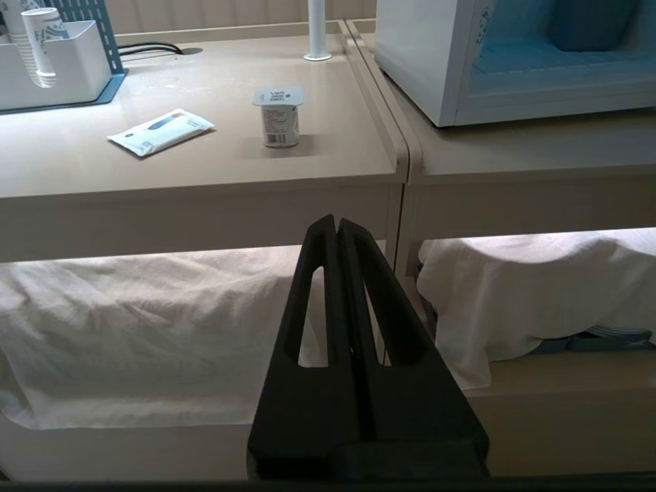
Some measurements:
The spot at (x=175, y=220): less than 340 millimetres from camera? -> No.
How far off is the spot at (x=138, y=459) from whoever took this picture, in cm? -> About 89.2 centimetres.
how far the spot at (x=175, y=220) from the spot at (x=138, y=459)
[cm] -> About 63.1 centimetres.
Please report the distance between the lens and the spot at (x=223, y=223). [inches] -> About 21.5 inches.
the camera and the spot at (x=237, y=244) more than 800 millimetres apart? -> No.
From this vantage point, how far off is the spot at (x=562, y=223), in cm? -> About 59.8 centimetres.
